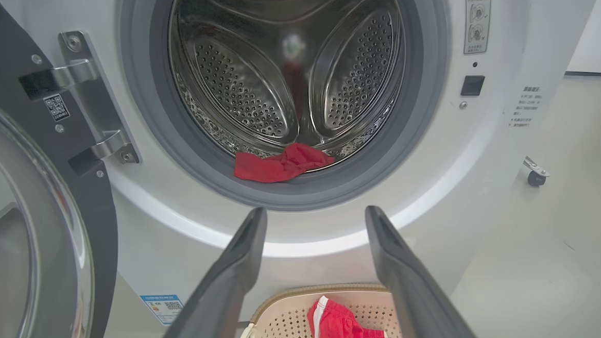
**Give me the depth of pixel (214,252).**
36.9 cm

**Pixel (349,317) — depth?**
38.1 cm

**Measure how much further back pixel (133,156) is relative to pixel (154,43).**
4.1 cm

**Can you tell if pixel (417,55) is closer to the camera than pixel (361,200)? Answer yes or no.**
yes

**what is distance of pixel (488,181) to the camera**
31.4 cm

